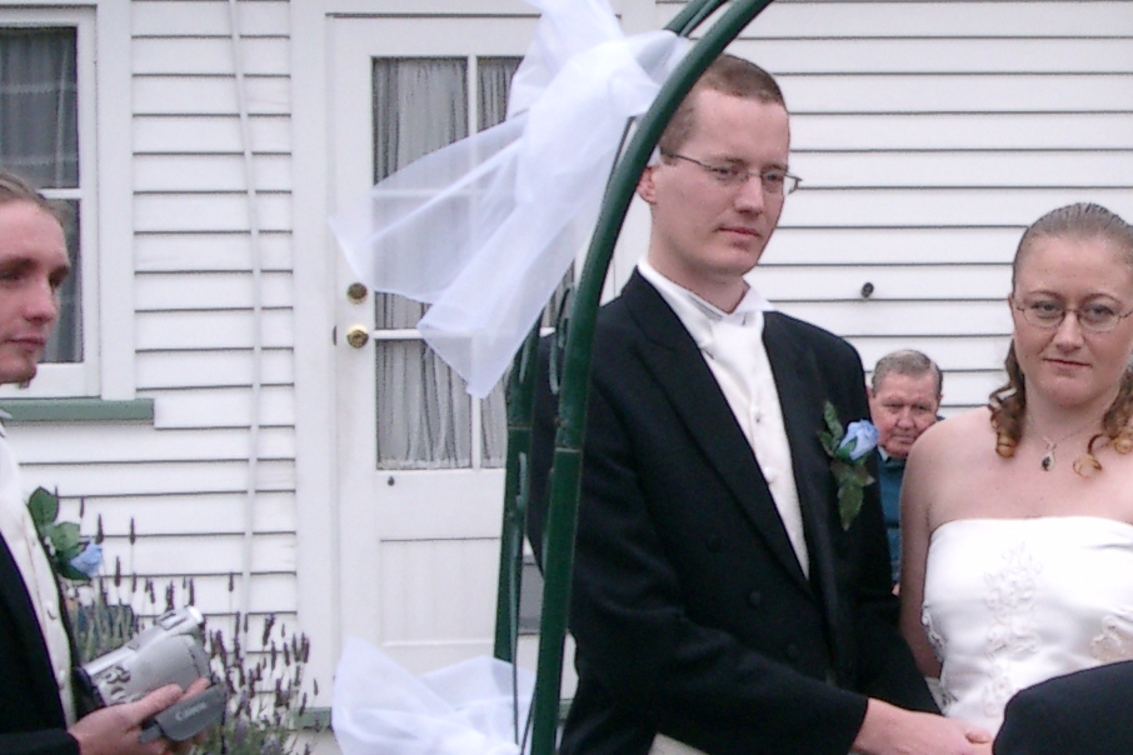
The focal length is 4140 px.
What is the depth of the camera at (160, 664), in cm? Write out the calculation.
Edges: (94, 691), (204, 621)
True size ≈ 13.3 cm
Apparent size = √((204 - 94)² + (691 - 621)²) = 130 px
Distance from the camera = focal length × true size / apparent size = 4140 × 13.3 / 130 = 423.6 cm
